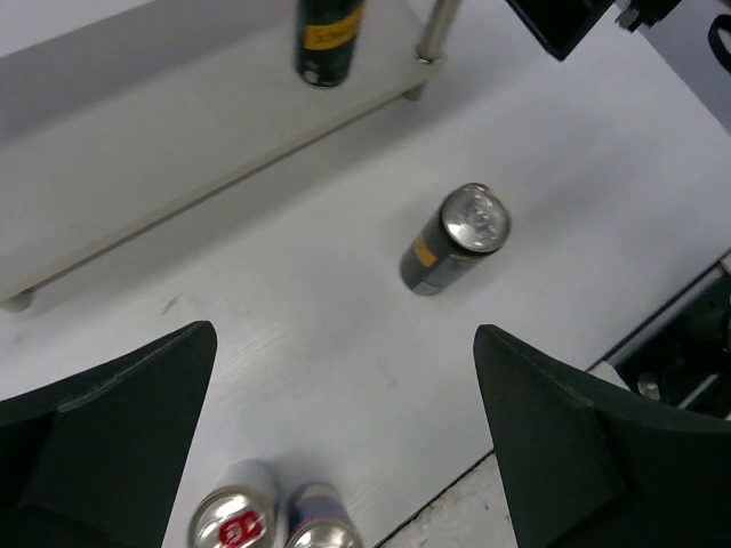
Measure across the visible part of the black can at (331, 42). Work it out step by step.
True size ≈ 5.0 cm
Opposite edges: (296, 41), (354, 44)
Size in the image = sqrt((354 - 296)^2 + (44 - 41)^2) = 58 px
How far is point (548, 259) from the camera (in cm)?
48.5
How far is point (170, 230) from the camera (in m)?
0.438
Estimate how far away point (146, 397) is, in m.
0.104
